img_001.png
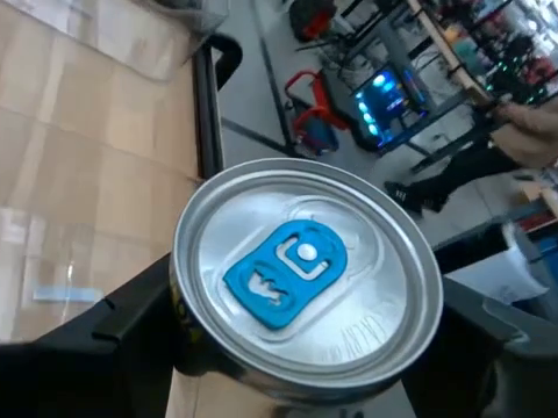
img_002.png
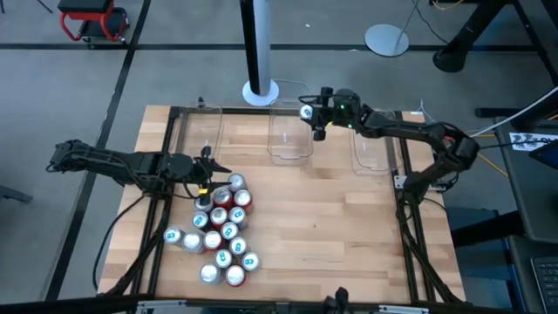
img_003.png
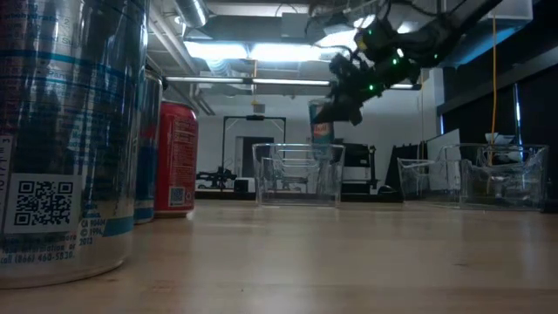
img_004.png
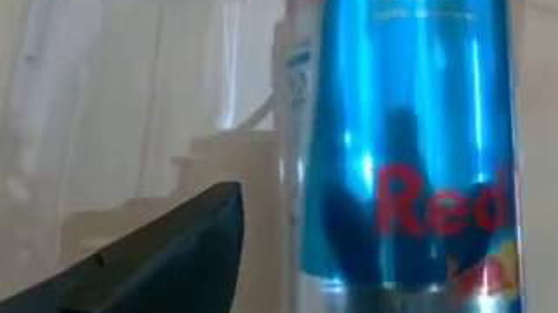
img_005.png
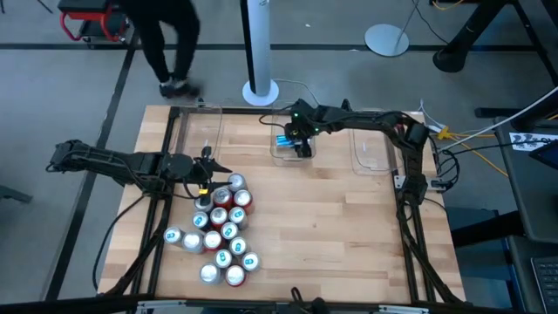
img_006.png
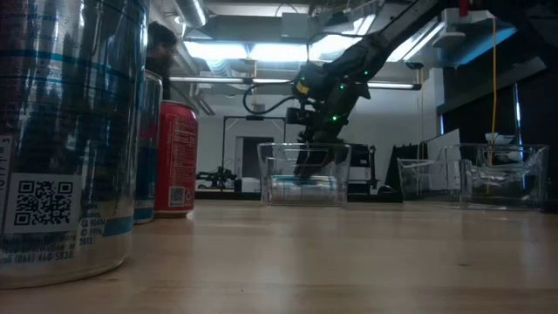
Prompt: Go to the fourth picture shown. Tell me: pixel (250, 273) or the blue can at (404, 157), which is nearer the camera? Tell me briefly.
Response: The nearer one is the blue can at (404, 157).

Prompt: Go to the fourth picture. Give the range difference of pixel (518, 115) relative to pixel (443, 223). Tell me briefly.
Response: It's 2.6 in deeper.

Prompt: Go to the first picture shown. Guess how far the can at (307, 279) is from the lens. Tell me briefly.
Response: The can at (307, 279) sits about 3.0 in away.

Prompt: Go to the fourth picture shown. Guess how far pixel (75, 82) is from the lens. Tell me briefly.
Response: Depth: 6.0 in.

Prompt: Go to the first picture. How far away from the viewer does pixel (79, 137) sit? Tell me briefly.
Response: About 12.3 in.

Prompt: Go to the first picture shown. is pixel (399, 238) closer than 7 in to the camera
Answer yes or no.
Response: Yes.

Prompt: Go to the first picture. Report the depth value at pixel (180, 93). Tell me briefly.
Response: Somewhere near 17.4 in.

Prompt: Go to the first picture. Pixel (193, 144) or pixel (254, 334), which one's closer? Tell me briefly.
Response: Pixel (254, 334), by the look of it.

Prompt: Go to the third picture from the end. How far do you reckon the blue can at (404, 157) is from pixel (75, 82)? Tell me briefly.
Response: Around 3.8 in.

